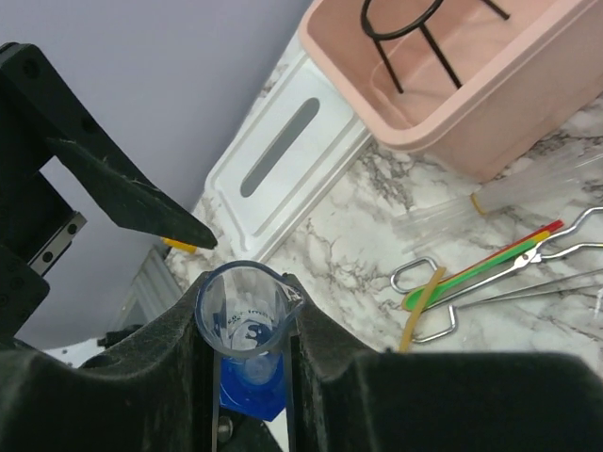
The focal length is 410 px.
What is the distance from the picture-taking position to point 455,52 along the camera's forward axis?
1.466 ft

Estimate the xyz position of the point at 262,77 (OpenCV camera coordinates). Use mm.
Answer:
(-70, -261, 717)

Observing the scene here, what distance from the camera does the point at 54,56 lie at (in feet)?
1.724

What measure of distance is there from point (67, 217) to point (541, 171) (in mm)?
364

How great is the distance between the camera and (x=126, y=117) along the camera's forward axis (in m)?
0.616

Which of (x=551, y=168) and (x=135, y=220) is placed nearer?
(x=135, y=220)

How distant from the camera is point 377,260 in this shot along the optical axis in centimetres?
43.7

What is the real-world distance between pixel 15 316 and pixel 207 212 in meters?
0.485

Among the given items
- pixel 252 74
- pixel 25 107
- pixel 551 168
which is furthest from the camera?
pixel 252 74

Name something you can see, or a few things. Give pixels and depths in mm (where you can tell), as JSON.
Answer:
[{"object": "pink tub", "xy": [468, 104], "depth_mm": 260}, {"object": "black wire ring", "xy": [402, 24]}, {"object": "clear graduated cylinder", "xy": [245, 311]}]

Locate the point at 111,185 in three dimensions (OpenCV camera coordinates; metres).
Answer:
(-0.091, -0.019, 0.189)

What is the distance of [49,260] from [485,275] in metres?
0.331

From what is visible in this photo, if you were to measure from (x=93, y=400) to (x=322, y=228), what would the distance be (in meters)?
0.465

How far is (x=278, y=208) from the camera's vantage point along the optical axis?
0.537 meters

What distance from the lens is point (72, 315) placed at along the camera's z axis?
0.719 metres

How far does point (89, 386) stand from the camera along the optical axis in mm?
35

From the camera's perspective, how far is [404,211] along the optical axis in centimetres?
43.4

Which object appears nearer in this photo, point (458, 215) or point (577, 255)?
point (577, 255)
